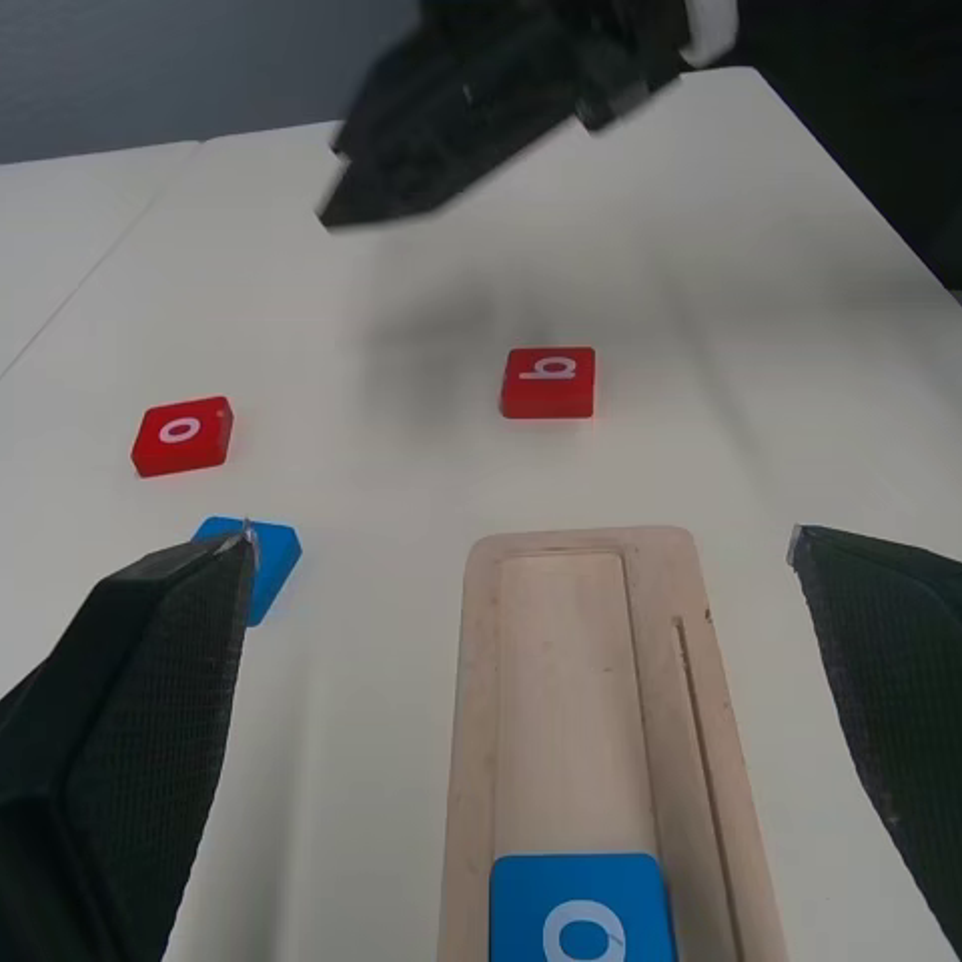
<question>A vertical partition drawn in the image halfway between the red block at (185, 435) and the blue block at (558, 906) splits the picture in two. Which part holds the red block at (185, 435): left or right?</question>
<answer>Left.</answer>
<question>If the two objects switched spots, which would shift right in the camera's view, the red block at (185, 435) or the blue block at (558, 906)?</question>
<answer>The red block.</answer>
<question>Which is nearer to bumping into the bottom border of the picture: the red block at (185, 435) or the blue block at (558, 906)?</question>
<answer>The blue block.</answer>
